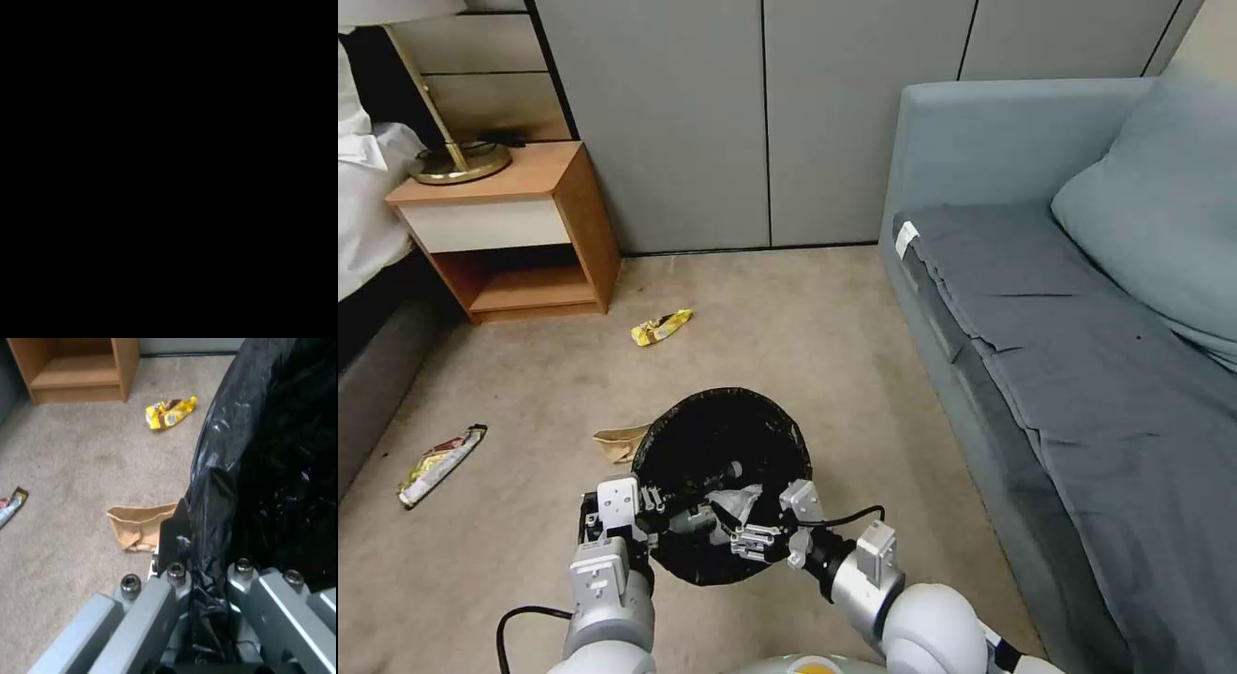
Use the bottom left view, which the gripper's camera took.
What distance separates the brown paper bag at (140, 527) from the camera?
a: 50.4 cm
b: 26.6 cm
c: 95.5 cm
a

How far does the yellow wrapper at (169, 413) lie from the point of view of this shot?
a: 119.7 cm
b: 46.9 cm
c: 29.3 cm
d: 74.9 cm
d

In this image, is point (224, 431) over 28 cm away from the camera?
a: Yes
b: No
b

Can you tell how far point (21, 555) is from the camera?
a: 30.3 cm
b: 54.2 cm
b

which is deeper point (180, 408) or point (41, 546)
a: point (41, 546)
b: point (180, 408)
b

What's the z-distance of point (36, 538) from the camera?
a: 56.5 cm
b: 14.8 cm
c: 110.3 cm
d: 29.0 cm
a

